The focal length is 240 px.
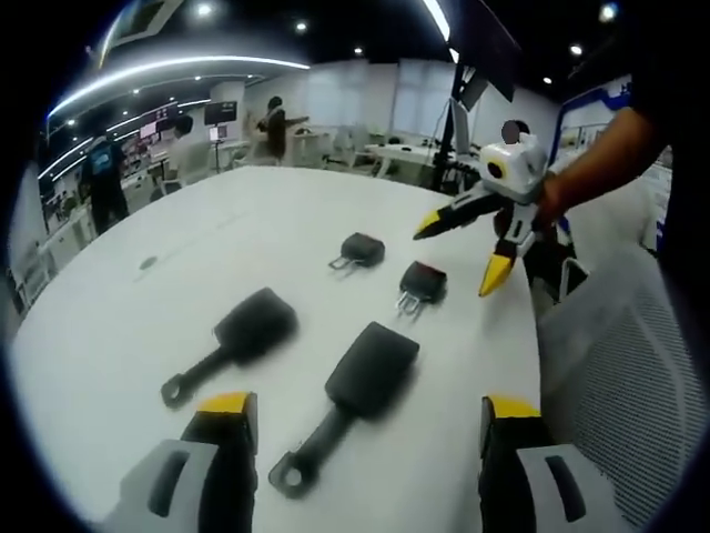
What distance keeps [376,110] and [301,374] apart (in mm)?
5023

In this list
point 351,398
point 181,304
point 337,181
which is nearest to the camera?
point 351,398

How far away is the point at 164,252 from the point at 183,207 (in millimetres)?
292

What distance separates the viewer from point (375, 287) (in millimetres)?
288

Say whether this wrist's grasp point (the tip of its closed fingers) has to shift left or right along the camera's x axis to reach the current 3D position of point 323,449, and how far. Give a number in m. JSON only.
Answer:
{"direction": "left", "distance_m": 0.033}

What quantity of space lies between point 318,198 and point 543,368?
0.563 meters

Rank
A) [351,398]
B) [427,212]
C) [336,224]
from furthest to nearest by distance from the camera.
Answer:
[427,212], [336,224], [351,398]

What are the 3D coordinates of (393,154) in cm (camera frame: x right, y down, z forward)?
(26.3, -118.4, 190.3)

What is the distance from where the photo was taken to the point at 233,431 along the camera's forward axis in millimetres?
64

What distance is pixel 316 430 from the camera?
0.473 ft

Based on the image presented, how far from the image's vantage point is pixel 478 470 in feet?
0.397

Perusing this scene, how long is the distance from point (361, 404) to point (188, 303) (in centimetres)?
23.4

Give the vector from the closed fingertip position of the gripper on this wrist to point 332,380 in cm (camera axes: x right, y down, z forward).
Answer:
(-2.7, 1.1, 4.3)

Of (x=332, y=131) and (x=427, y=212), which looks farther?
(x=332, y=131)

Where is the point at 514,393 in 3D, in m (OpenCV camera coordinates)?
(0.145, 0.106, 0.176)

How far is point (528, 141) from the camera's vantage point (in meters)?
0.182

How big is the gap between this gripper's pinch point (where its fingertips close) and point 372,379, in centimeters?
4.2

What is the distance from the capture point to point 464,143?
0.786 metres

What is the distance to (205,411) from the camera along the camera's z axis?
0.233ft

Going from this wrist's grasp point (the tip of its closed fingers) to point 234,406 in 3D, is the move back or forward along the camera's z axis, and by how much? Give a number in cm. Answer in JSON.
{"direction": "back", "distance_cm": 3.6}

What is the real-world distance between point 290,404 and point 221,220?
1.394ft

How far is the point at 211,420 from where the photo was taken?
67mm

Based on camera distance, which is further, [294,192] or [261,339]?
[294,192]

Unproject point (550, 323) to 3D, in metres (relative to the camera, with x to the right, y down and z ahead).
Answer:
(0.245, 0.052, 0.234)

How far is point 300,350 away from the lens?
203mm

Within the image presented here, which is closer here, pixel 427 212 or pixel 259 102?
pixel 427 212

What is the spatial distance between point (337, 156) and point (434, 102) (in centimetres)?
219.7
